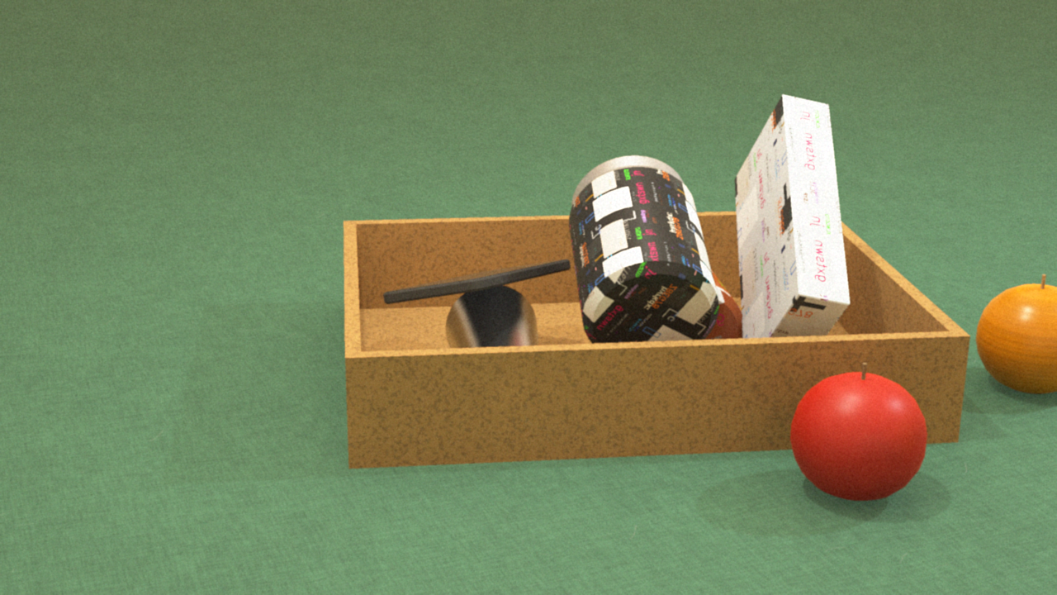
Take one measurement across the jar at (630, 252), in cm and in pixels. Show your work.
Actual size ≈ 8.6 cm
Edges: (574, 260), (703, 242)
Apparent size = sqrt((703 - 574)^2 + (260 - 242)^2) = 130 px
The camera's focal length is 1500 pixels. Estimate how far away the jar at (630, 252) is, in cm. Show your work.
Distance from the camera = focal length * actual size / apparent size = 1500 * 8.6 / 130 = 99.2 cm
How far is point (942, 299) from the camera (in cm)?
126.0
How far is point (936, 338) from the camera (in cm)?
96.1
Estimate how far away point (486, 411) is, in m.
0.940
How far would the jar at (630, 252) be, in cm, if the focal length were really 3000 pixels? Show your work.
Distance from the camera = focal length * actual size / apparent size = 3000 * 8.6 / 130 = 198.5 cm
